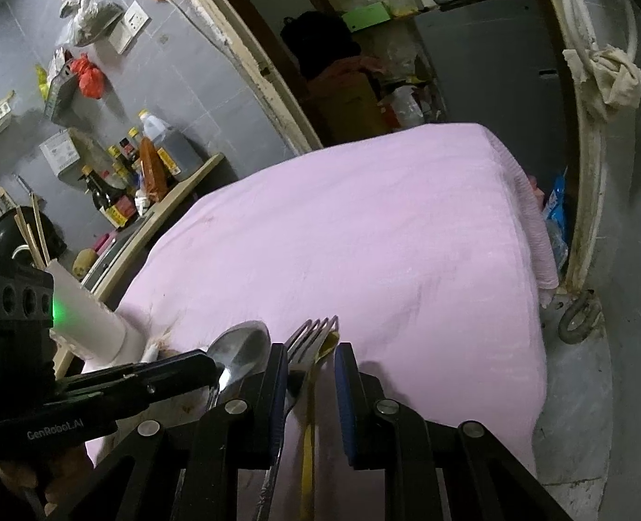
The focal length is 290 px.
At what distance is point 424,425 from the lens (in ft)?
0.22

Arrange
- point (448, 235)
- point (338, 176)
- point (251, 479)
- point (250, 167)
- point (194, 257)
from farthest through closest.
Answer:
point (250, 167) > point (194, 257) > point (338, 176) > point (448, 235) > point (251, 479)

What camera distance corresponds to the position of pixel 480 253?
0.467 ft

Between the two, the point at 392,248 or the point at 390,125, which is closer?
the point at 392,248

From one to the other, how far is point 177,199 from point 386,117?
1.16 metres

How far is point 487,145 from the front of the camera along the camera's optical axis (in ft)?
0.69

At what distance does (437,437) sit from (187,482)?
0.07 meters

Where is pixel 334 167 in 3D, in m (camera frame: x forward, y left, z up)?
(0.288, -0.015, 0.097)

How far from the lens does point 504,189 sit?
0.17m

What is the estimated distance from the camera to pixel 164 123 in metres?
0.65

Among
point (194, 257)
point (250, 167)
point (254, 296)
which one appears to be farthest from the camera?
point (250, 167)

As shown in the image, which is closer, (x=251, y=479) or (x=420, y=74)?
(x=251, y=479)

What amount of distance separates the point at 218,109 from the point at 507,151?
659 mm

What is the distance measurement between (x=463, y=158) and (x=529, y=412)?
0.20 m

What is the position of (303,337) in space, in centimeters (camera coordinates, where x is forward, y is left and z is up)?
(15.5, 0.9, -4.2)

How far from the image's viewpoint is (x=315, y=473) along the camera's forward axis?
98 millimetres

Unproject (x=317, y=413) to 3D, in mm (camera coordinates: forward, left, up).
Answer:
(121, 1, -72)

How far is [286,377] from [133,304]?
11.73 inches

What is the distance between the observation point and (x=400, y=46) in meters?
1.29

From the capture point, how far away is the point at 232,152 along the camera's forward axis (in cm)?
73.5

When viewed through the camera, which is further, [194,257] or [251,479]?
[194,257]

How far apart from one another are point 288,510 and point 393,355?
0.09 meters

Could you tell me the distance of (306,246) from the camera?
8.55 inches
